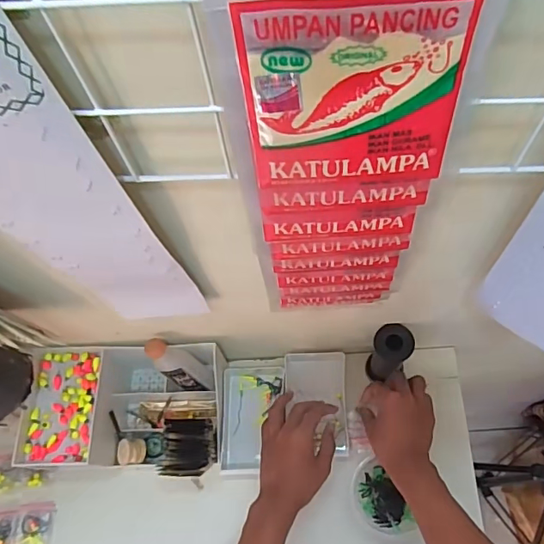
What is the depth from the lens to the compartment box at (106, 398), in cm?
64.1
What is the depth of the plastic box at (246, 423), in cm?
68.7
